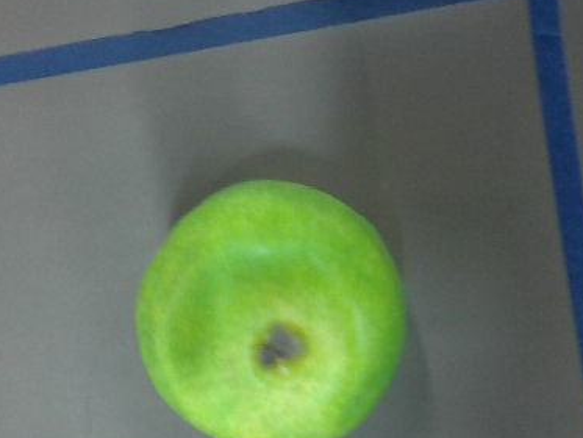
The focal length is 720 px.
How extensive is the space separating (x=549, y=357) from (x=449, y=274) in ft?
0.149

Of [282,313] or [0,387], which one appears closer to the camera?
[282,313]

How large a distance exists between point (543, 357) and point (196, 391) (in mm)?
127

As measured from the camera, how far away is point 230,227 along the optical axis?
0.196m

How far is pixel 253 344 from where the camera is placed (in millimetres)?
189

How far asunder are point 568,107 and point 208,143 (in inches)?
4.77

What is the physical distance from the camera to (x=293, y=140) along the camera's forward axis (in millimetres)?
247

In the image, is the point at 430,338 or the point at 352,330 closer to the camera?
the point at 352,330

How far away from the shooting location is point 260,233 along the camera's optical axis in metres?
0.193

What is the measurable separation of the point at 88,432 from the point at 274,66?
0.147m

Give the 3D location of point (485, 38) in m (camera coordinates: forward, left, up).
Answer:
(0.239, -0.064, 0.060)

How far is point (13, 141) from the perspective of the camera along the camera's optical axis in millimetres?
252

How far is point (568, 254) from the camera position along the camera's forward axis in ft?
0.809

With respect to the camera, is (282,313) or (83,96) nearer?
(282,313)

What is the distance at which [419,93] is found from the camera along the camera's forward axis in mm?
243

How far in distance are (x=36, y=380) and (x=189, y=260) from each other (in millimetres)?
104

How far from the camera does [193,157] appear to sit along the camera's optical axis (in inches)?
9.80

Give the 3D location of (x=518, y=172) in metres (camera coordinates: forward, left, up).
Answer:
(0.244, -0.077, 0.016)

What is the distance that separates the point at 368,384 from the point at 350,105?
0.315ft

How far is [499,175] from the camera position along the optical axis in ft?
0.802

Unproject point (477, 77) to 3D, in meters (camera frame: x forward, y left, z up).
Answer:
(0.241, -0.062, 0.047)
